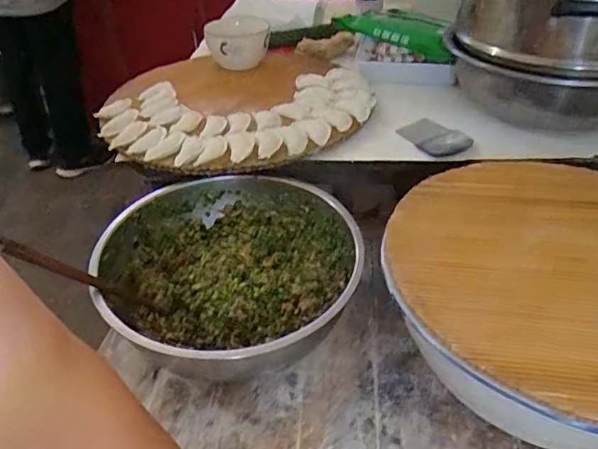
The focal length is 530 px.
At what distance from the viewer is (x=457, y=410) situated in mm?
544

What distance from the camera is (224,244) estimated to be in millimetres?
689

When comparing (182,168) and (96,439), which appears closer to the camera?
(96,439)

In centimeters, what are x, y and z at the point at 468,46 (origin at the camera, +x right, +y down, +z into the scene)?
(23.8, -25.0, 74.0)

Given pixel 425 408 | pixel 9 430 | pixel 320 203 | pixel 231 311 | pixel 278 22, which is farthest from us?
pixel 278 22

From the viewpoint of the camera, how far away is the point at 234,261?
656 millimetres

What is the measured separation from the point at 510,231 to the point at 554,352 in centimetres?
15.7

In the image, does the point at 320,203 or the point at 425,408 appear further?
the point at 320,203

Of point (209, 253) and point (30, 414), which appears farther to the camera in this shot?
point (209, 253)

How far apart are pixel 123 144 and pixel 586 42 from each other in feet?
2.014

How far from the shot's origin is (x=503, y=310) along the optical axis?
470mm

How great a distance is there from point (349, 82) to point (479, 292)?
495 mm

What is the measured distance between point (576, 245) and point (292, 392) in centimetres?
33.5

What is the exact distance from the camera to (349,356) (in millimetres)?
614

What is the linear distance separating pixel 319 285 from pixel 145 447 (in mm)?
322

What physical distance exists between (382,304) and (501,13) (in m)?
0.423

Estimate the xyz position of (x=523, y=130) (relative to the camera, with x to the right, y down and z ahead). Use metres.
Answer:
(0.336, -0.141, 0.790)

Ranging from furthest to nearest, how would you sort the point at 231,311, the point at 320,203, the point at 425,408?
the point at 320,203 → the point at 231,311 → the point at 425,408

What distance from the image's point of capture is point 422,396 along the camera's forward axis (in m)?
0.566

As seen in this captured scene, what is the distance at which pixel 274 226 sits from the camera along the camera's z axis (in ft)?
2.388

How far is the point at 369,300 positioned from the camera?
685 millimetres

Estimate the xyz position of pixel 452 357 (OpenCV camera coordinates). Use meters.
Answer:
(0.129, 0.112, 0.444)

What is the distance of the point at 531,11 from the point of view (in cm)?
62.6
